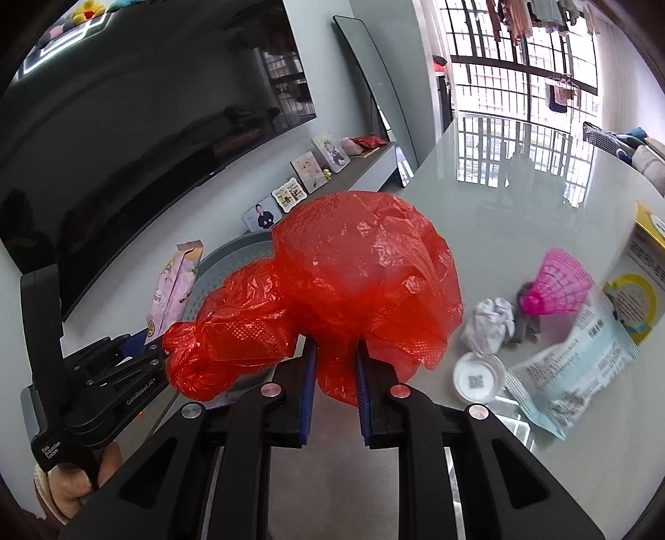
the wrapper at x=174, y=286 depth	20.0 centimeters
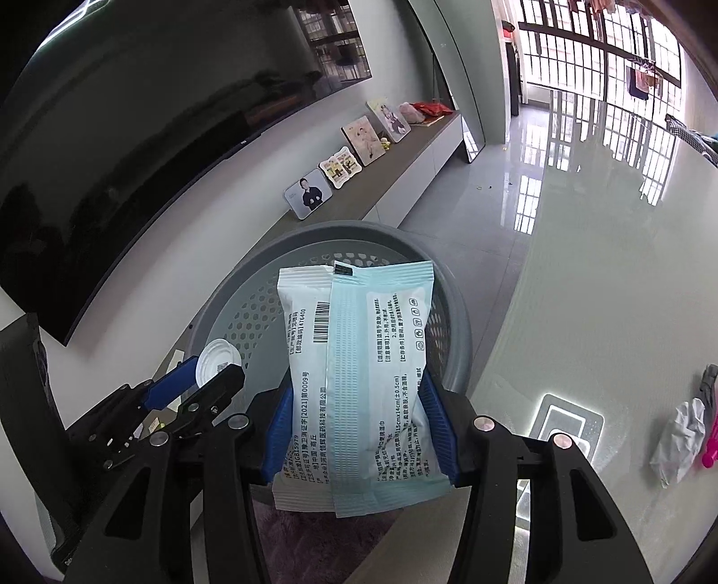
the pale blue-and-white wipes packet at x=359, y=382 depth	9.8 centimeters
